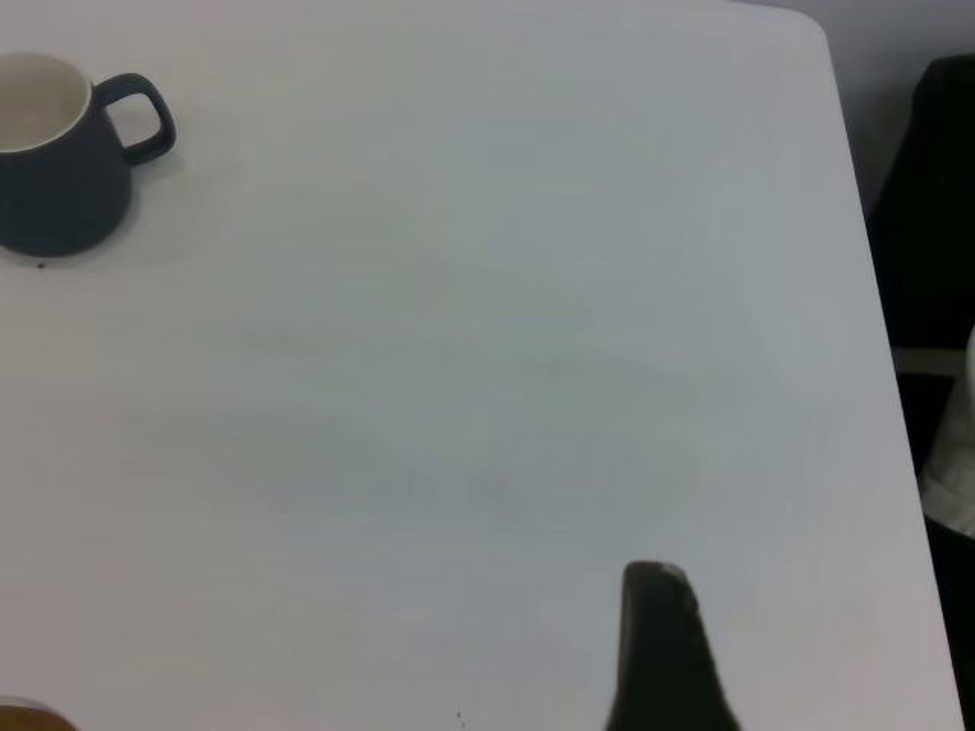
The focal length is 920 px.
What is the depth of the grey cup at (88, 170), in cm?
52.8
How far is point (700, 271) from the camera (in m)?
0.58
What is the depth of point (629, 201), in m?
0.60
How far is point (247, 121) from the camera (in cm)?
60.7
